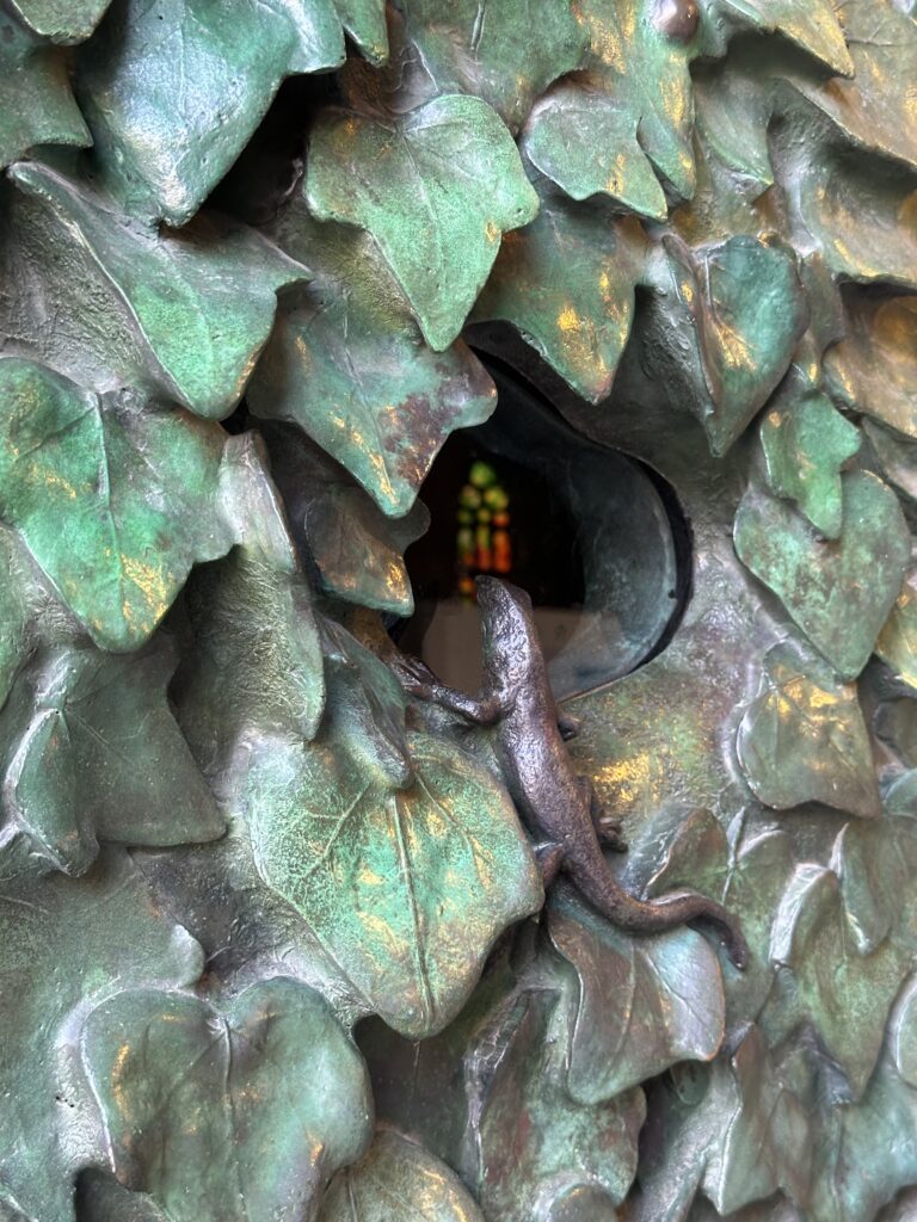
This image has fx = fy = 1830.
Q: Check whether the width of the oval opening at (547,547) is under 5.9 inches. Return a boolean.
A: true
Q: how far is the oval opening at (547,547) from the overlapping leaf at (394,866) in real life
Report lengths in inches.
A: 7.2 inches
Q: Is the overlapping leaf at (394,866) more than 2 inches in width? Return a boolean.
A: true
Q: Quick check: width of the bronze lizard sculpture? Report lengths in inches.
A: 0.9 inches
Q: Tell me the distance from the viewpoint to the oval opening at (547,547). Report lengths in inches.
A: 26.7 inches
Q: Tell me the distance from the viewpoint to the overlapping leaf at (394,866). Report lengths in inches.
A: 20.9 inches
